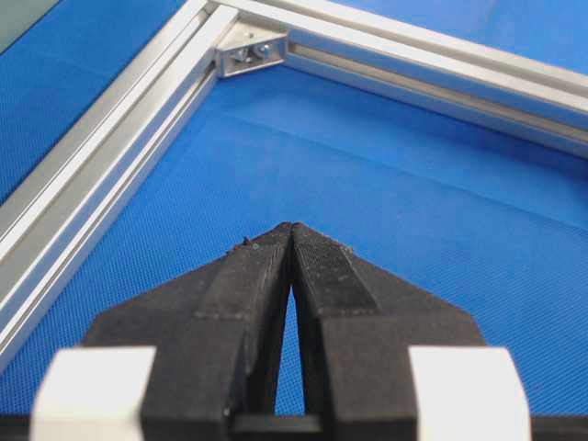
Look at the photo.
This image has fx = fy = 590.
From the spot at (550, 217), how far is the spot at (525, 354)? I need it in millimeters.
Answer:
70
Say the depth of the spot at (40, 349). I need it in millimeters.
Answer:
211
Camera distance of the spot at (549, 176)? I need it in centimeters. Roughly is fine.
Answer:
27
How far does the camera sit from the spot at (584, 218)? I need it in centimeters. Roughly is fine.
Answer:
26
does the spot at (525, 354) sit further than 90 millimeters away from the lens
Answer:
Yes.
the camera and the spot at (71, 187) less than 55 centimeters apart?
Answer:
Yes.
